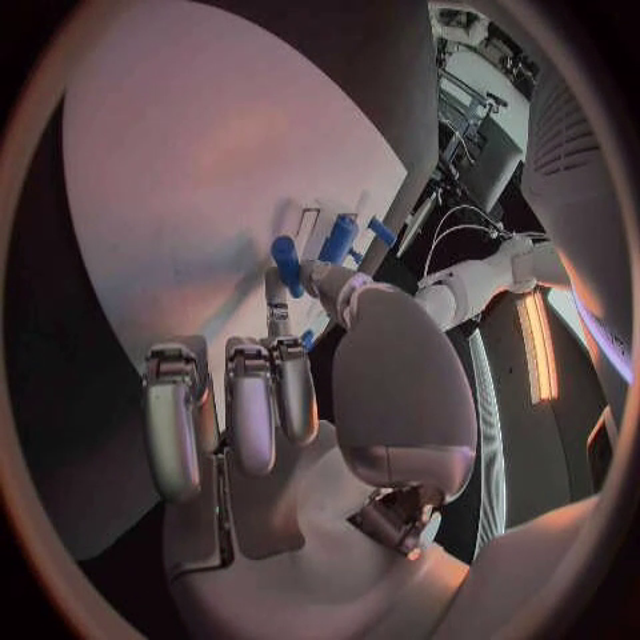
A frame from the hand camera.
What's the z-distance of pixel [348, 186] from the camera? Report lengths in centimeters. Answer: 15.9
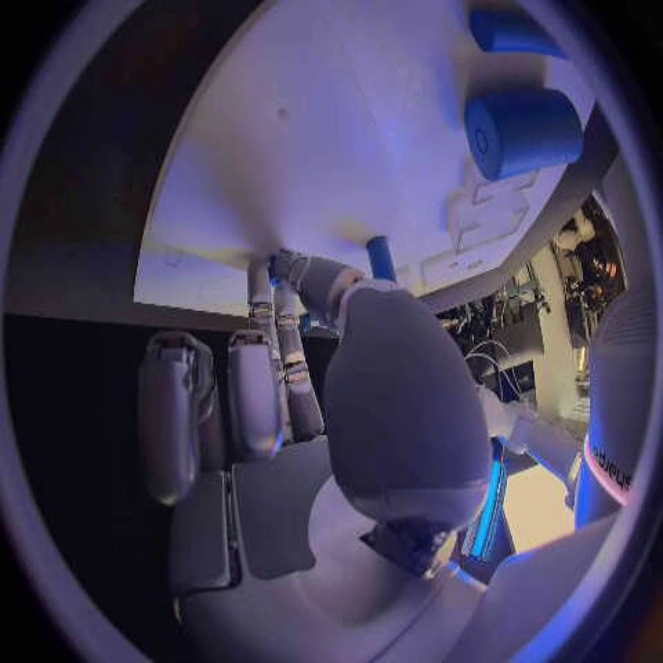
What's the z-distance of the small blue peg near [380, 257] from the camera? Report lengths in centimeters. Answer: 12.0
